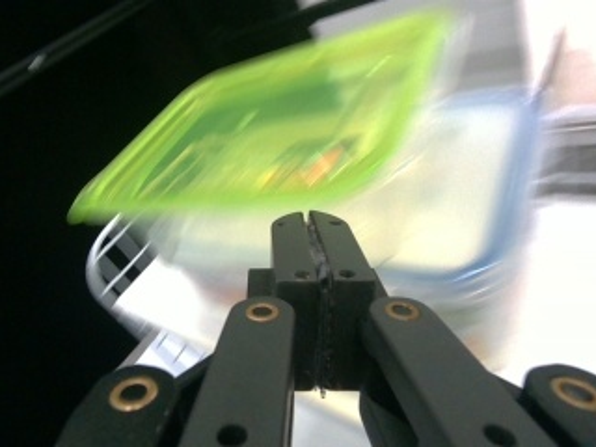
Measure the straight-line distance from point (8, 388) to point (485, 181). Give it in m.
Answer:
1.229 m
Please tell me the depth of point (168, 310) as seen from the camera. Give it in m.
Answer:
0.291 m
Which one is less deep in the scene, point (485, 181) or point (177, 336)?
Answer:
point (485, 181)
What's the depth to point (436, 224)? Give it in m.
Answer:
0.153 m
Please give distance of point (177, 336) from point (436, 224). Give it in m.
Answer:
0.190 m
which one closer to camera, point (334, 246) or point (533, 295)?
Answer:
point (334, 246)
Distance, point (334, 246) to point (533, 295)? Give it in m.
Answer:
0.143 m
